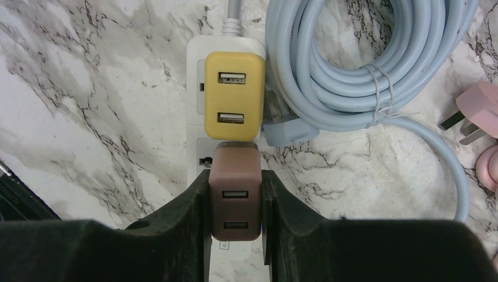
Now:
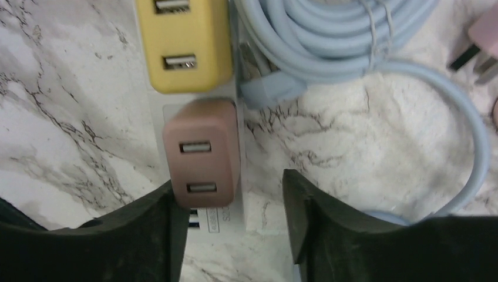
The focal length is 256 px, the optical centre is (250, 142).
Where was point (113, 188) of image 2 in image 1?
[137, 197]
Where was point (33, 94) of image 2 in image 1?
[83, 109]
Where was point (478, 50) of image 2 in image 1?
[463, 116]
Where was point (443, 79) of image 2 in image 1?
[434, 135]
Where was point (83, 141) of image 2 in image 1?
[118, 153]
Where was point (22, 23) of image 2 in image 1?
[85, 52]
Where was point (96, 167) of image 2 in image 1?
[125, 177]
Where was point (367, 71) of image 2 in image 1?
[370, 124]
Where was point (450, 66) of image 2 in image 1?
[441, 125]
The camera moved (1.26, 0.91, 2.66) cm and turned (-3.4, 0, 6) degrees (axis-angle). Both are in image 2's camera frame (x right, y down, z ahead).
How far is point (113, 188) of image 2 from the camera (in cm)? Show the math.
Match in image 1: (137, 197)
Lens distortion: small
With the camera's turn undone = (137, 197) rotated by (3.4, 0, -6) degrees = (144, 193)
Shift in x = 144 - 113 = 31 px
Pixels from centre = 144 - 250 = -106 px
Depth = (focal length * move right - pixels from centre * move ahead) / shift = (256 * 1.26 - (-106) * 2.66) / 31 = (322.56 - (-281.96)) / 31 = 604.52 / 31 = 19.5 cm
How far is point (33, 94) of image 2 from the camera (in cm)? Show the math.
Match in image 1: (83, 109)
Lens distortion: small
With the camera's turn undone = (83, 109) rotated by (3.4, 0, -6) degrees = (78, 111)
Shift in x = 78 - 33 = 45 px
Pixels from centre = 78 - 250 = -172 px
Depth = (focal length * move right - pixels from centre * move ahead) / shift = (256 * 1.26 - (-172) * 2.66) / 45 = (322.56 - (-457.52)) / 45 = 780.08 / 45 = 17.3 cm
